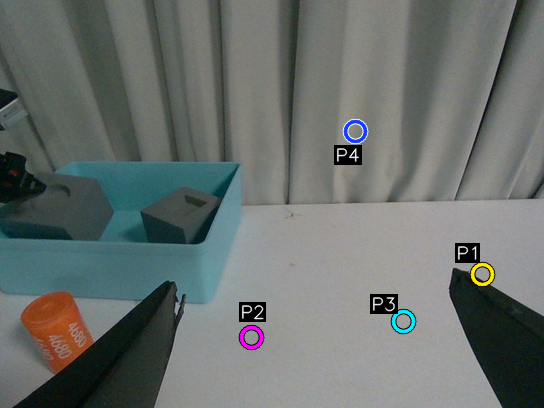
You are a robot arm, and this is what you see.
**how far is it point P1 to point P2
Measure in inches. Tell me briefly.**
About 13.3 inches.

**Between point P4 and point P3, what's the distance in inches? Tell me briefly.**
I get 12.4 inches.

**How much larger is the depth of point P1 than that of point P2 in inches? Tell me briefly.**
Close to 3.2 inches.

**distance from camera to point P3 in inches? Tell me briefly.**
It's about 16.1 inches away.

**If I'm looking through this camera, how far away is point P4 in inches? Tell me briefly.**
I'd estimate 22.6 inches.

